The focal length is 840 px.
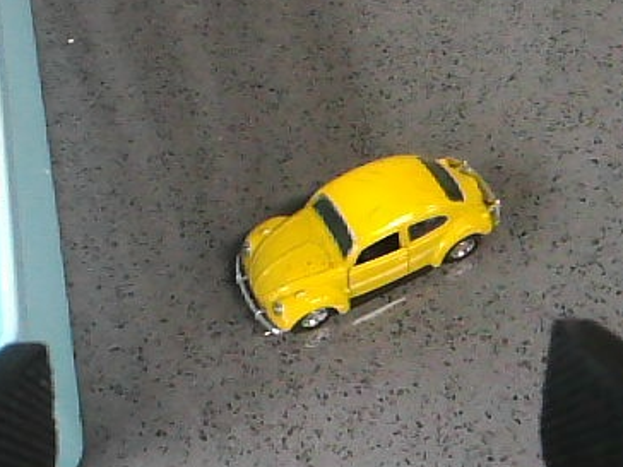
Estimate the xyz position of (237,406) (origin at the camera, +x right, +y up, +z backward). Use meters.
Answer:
(-0.028, -0.066, -0.329)

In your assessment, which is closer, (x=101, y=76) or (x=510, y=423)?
(x=510, y=423)

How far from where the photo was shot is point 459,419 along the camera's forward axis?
1.046ft

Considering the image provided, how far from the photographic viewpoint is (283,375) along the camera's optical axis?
13.17 inches

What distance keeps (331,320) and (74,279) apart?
0.371 feet

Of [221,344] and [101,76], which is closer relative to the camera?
[221,344]

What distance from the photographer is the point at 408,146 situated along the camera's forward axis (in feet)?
1.292

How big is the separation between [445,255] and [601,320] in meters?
0.066

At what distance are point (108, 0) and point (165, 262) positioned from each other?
183 mm

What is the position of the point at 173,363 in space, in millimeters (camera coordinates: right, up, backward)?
(-55, -52, -341)

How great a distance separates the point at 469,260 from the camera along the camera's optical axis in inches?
14.06

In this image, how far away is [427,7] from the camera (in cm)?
44.6

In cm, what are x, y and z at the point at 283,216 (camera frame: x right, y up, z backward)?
(-1.3, 0.8, -37.6)

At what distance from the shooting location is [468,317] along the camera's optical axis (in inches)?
13.48

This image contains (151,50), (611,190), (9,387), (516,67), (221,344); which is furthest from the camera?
(151,50)

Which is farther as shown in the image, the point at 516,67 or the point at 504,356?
the point at 516,67

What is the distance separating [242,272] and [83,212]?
3.46 inches

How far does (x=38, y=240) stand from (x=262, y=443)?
0.367 feet

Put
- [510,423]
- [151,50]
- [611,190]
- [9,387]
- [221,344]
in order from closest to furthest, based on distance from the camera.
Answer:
[9,387] < [510,423] < [221,344] < [611,190] < [151,50]

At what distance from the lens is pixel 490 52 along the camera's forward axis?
16.70 inches

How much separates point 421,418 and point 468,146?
13.4 centimetres

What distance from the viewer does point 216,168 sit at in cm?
39.5

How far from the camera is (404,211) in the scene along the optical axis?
1.069 ft
